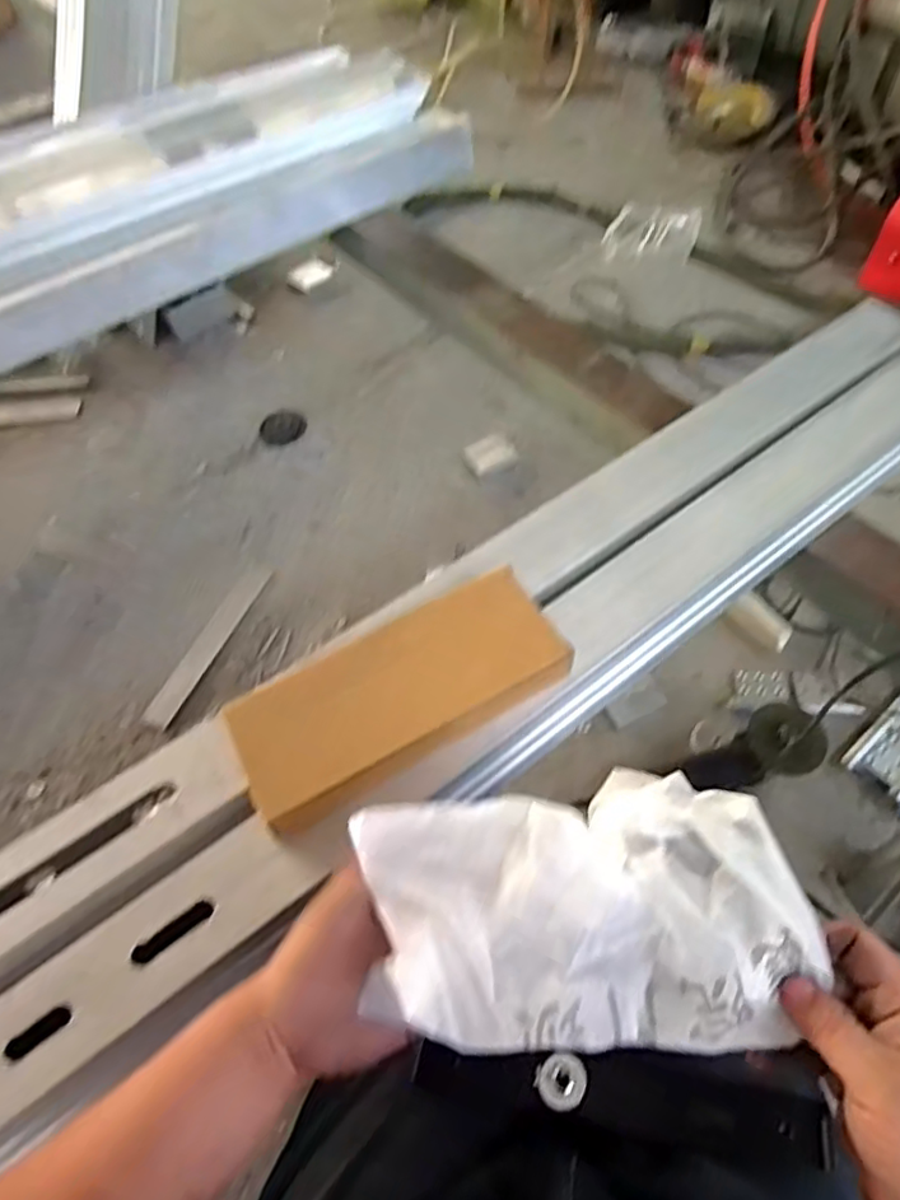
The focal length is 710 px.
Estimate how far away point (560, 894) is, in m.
0.351
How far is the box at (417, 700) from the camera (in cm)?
53.9
